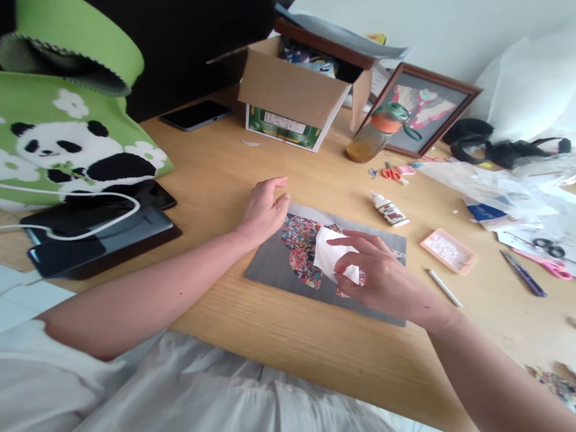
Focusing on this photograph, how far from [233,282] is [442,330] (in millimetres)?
242

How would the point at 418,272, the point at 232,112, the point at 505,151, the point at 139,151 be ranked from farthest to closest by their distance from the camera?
the point at 505,151
the point at 232,112
the point at 418,272
the point at 139,151

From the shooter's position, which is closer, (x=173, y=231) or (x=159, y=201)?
(x=173, y=231)

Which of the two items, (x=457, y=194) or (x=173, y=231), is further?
(x=457, y=194)

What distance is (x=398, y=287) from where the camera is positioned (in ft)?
0.643

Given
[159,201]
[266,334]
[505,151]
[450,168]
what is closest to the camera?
[266,334]

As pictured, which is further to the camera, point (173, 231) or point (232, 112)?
point (232, 112)

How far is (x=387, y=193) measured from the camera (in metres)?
0.443

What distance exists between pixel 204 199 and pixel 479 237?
1.982 ft

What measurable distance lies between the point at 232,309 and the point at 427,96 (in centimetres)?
73.3

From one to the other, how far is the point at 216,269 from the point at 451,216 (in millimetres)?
535

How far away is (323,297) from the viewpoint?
27.3 centimetres

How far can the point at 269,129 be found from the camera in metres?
0.442

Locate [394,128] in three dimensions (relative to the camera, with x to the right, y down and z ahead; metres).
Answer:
(0.221, -0.242, 0.389)

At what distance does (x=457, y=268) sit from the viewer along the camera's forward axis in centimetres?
36.2

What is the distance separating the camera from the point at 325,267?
0.254m

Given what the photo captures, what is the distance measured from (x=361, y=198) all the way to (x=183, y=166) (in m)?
0.374

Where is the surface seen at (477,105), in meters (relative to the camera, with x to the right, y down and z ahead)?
(0.703, -0.545, 0.692)

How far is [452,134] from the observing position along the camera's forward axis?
65.7cm

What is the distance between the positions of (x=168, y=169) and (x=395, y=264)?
391 mm

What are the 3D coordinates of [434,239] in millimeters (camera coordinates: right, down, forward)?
(304, 65, 389)

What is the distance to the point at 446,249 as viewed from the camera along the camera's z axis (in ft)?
1.260

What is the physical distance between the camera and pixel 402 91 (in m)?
0.467
